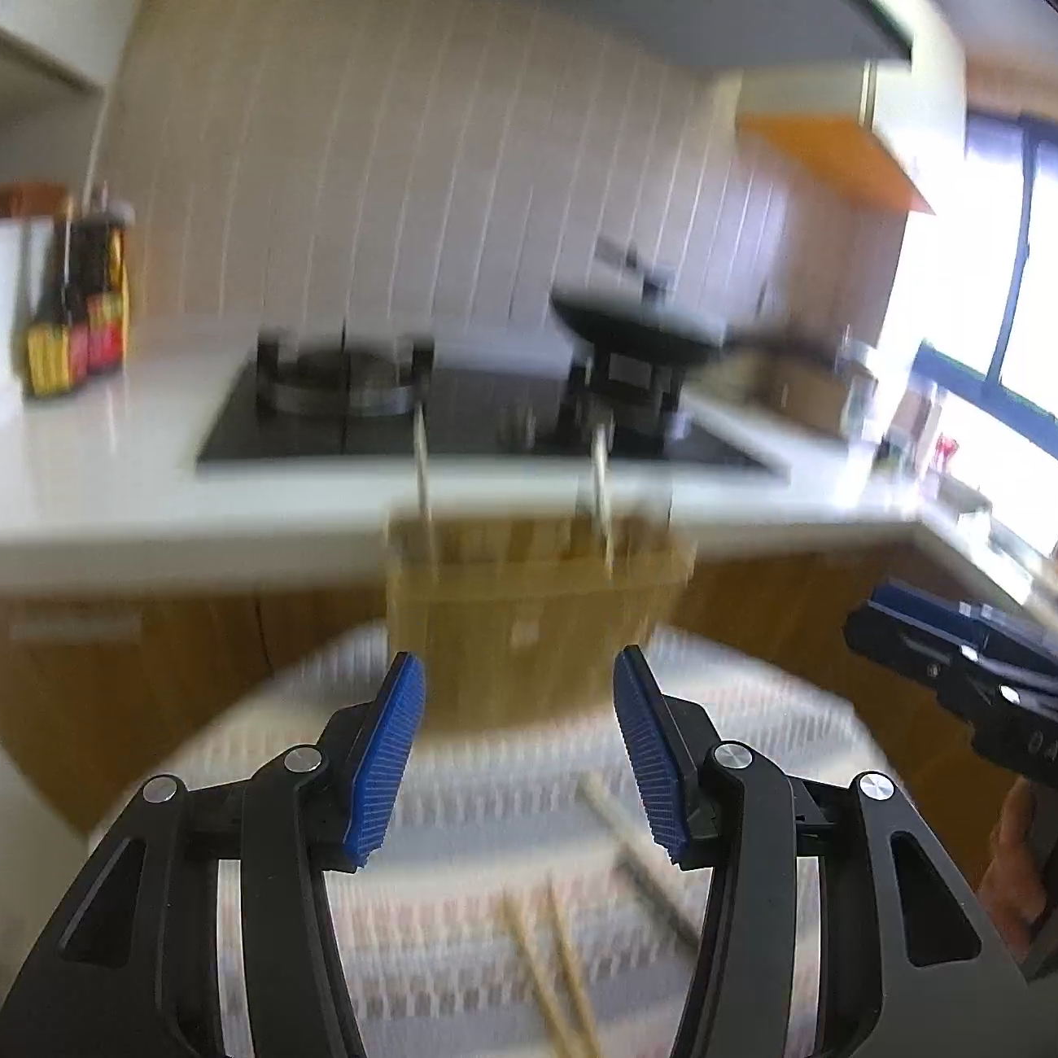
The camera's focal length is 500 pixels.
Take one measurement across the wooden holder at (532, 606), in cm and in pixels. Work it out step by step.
True size ≈ 14.4 cm
Edges: (539, 516), (541, 720)
Apparent size = sqrt((541 - 539)^2 + (720 - 516)^2) = 204 px
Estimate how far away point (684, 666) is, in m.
0.427
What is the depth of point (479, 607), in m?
0.257
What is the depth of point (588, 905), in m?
0.238
